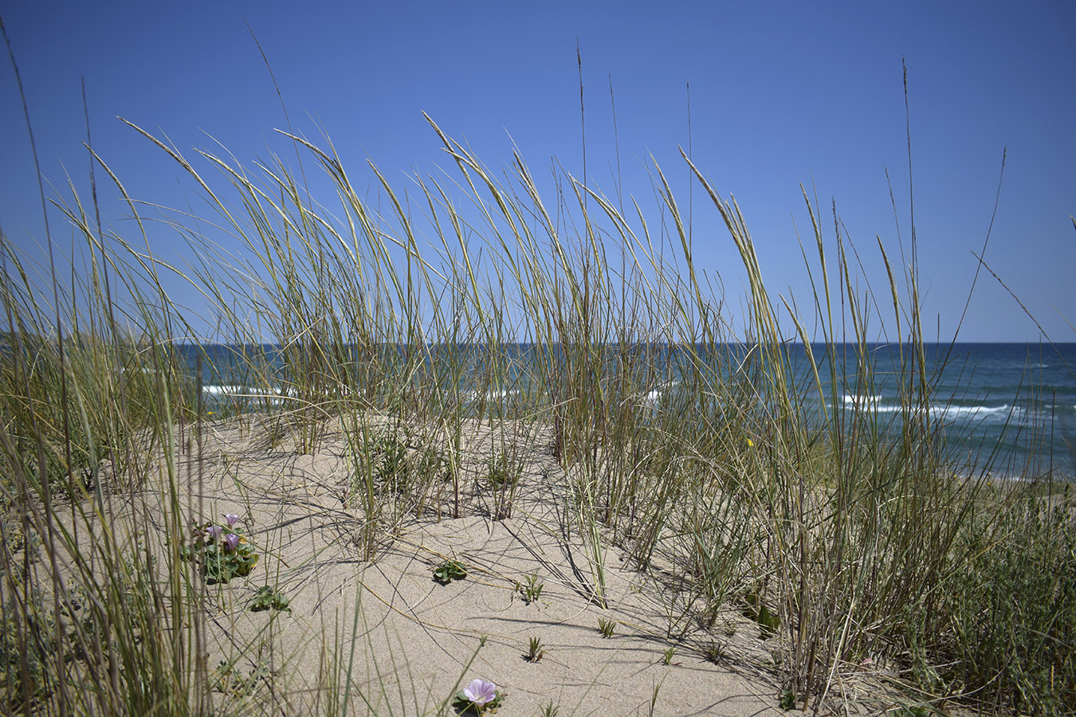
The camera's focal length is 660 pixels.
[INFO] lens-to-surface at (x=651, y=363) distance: 1.88 m
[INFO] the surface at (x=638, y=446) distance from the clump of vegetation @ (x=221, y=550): 1.00 m
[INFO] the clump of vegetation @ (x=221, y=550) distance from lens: 1.38 m
